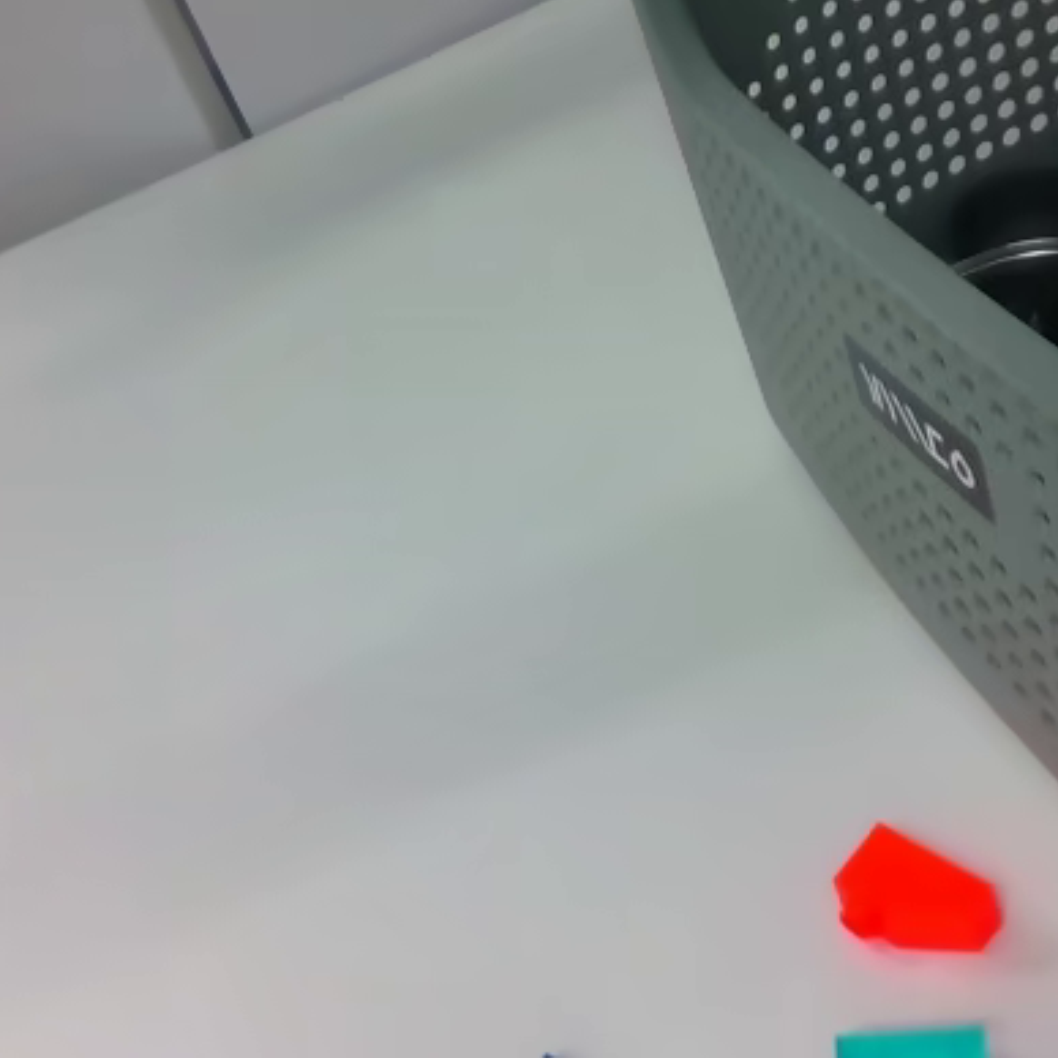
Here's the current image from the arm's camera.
1. What's the depth to the red block at (917, 887), in cm?
Approximately 37.3cm.
2. 5cm wide hole, the red block at (917, 887) pass or not
Yep.
